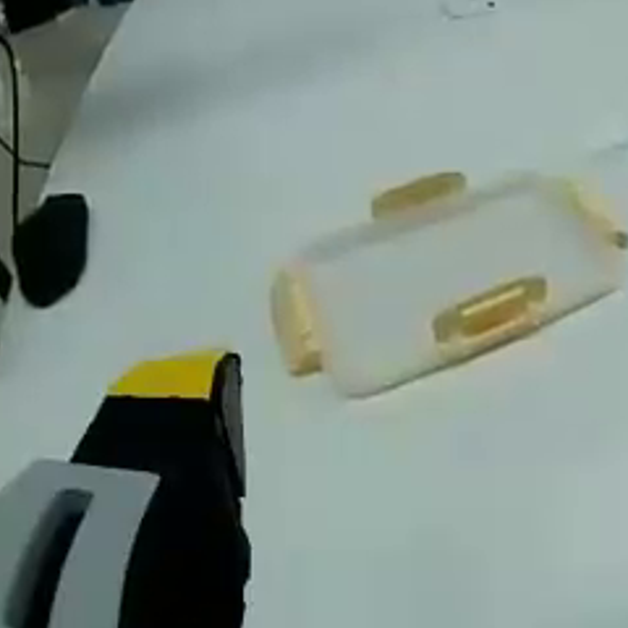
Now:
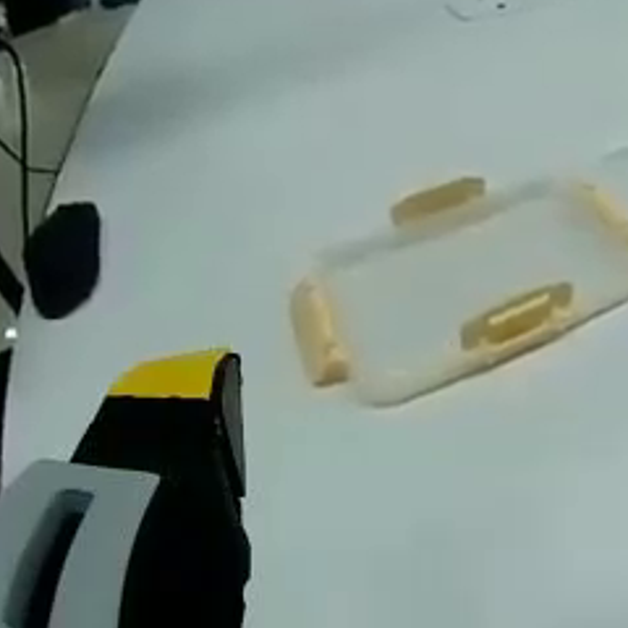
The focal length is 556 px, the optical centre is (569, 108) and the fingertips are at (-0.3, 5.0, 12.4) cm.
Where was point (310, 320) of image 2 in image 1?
[288, 311]
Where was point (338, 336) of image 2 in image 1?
[316, 327]
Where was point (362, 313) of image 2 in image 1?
[340, 305]
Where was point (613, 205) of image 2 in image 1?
[594, 201]
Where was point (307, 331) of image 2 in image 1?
[285, 321]
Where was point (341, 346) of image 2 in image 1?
[317, 337]
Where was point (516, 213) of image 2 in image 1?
[495, 208]
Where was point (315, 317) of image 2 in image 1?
[294, 309]
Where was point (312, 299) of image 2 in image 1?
[292, 291]
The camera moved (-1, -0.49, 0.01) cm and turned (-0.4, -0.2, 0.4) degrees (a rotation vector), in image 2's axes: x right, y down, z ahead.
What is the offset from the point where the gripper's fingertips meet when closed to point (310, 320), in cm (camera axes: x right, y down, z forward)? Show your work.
Match in image 1: (288, 311)
Lens distortion: too large to triangulate
Estimated depth: about 25.6 cm
Right of the camera: about -13.7 cm
Down from the camera: about 11.3 cm
Offset = (right, down, depth) - fingertips = (-13.7, 11.3, 25.6) - (-0.3, 5.0, 12.4) = (-13.4, 6.3, 13.2) cm
If I closed now, would that point be between the fingertips? no
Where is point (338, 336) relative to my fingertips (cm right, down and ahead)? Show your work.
Match in image 1: (316, 327)
Lens distortion: too large to triangulate
Estimated depth: about 25.7 cm
Right of the camera: about -12.1 cm
Down from the camera: about 12.0 cm
Offset = (right, down, depth) - fingertips = (-12.1, 12.0, 25.7) - (-0.3, 5.0, 12.4) = (-11.8, 7.0, 13.3) cm
If I closed now, would that point be between the fingertips? no
